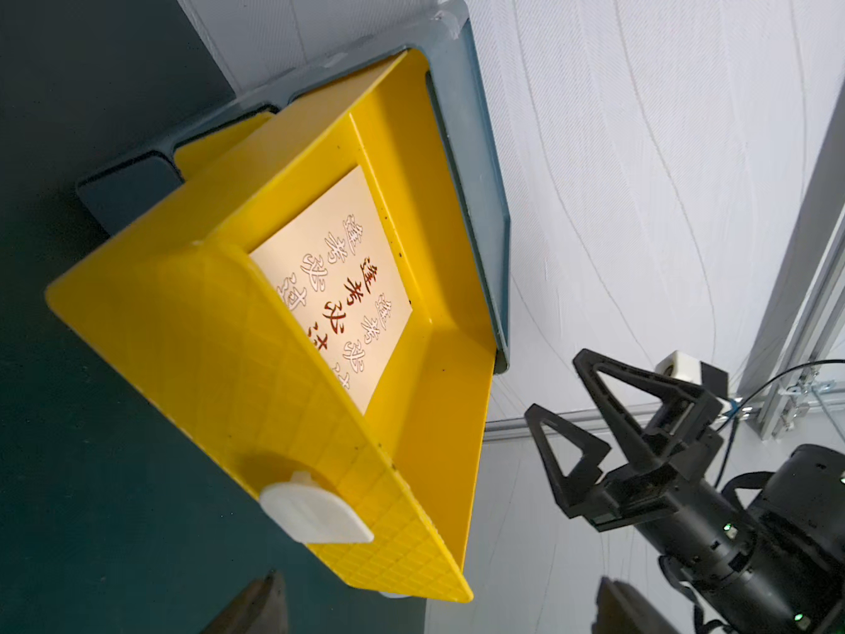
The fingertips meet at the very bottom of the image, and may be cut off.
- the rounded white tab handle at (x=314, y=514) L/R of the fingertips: left
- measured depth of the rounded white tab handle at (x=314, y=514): 14.0 cm
